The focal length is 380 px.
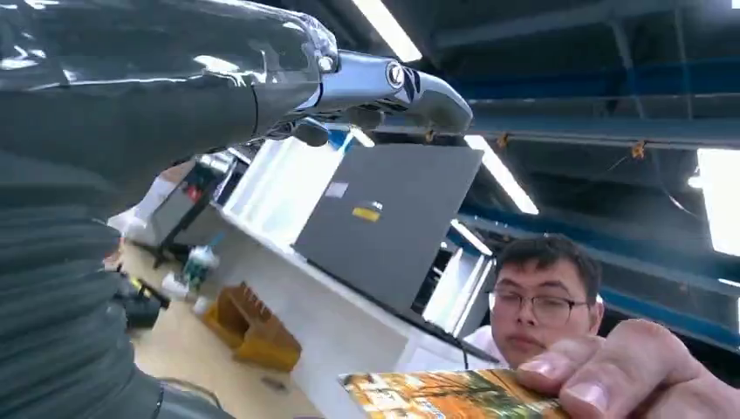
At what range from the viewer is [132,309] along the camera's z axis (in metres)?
0.61
